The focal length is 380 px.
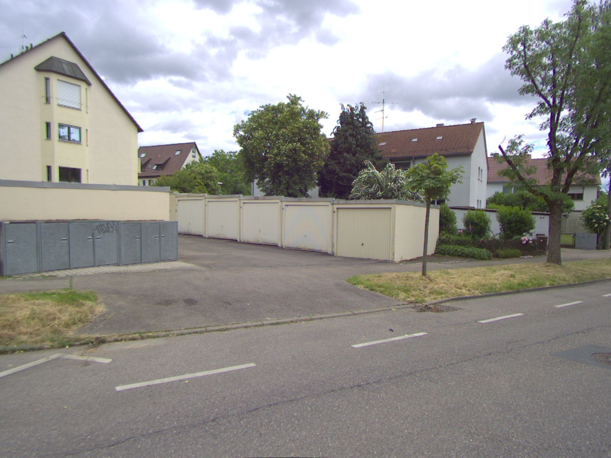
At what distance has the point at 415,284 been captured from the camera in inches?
379

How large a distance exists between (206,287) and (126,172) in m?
24.3

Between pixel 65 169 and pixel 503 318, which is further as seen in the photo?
pixel 65 169

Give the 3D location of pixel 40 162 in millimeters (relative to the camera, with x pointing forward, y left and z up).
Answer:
(23572, 17138, 4113)

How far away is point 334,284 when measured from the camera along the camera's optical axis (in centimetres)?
968

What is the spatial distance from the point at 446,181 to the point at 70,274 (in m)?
9.66

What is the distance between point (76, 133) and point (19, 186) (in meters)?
18.5

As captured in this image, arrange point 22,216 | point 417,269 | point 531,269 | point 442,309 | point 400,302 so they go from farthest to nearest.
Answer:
point 531,269 > point 417,269 > point 22,216 > point 400,302 > point 442,309

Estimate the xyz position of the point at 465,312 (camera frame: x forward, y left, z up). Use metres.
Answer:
(7.53, -3.13, -1.57)

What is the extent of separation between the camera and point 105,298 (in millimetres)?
7038

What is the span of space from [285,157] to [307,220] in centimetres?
788

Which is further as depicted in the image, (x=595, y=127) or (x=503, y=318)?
(x=595, y=127)

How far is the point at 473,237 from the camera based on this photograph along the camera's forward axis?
1921 cm

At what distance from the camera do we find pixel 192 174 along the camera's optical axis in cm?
4674

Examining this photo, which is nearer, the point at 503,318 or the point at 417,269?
the point at 503,318

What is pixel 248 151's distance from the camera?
2633 centimetres

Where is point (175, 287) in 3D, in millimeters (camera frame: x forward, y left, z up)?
(8204, 2888, -1251)

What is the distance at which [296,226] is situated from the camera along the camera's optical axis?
60.3ft

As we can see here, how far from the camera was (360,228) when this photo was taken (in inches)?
647

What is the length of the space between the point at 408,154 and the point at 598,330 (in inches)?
1050

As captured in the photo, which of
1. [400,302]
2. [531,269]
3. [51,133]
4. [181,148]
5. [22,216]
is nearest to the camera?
[400,302]

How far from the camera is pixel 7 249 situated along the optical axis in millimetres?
8575

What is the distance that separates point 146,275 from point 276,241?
10319 millimetres
